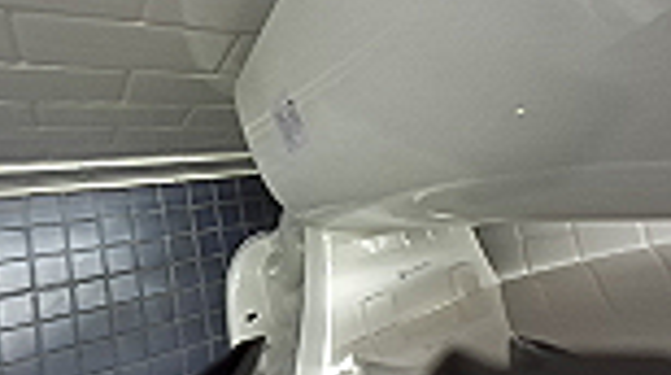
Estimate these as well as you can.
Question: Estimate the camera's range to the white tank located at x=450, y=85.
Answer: approx. 17.7 cm

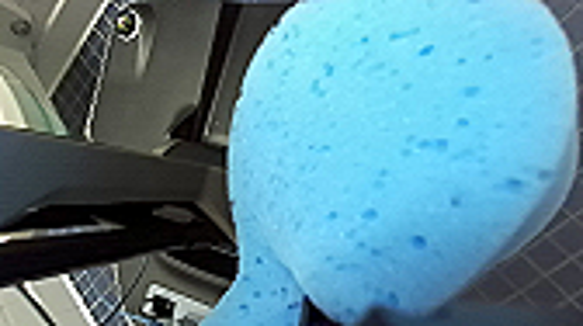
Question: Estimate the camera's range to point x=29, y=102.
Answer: approx. 54.6 cm

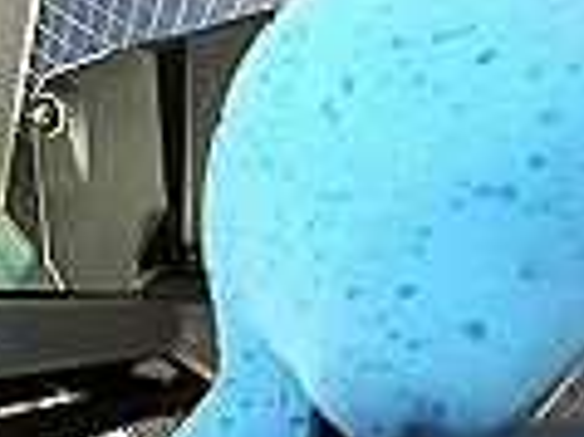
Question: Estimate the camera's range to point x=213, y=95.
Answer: approx. 48.0 cm

